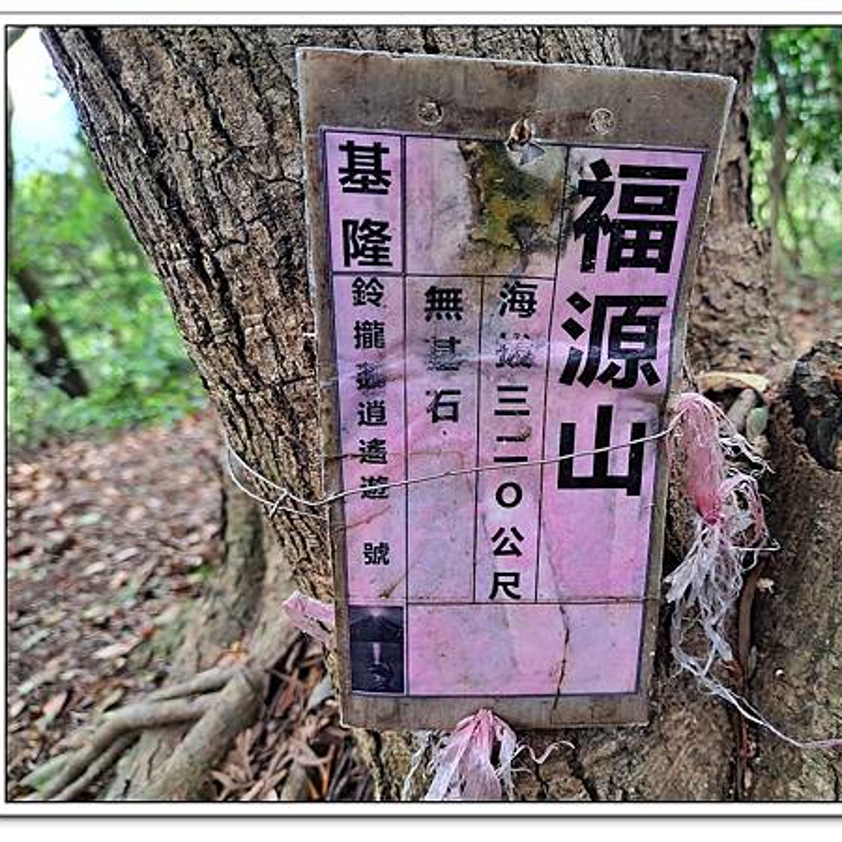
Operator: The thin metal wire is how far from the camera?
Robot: 0.526 metres.
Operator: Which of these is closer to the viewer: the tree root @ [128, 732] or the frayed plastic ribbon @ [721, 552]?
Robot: The frayed plastic ribbon.
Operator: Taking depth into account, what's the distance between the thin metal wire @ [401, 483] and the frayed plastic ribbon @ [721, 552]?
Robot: 0.143 metres.
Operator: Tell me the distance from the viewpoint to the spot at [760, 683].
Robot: 0.587 metres.
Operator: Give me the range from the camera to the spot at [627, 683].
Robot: 0.562 metres.
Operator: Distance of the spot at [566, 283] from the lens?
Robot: 0.507 metres.
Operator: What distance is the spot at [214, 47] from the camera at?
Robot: 0.497 metres.
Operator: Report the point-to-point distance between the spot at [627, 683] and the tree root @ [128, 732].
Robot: 0.417 metres.
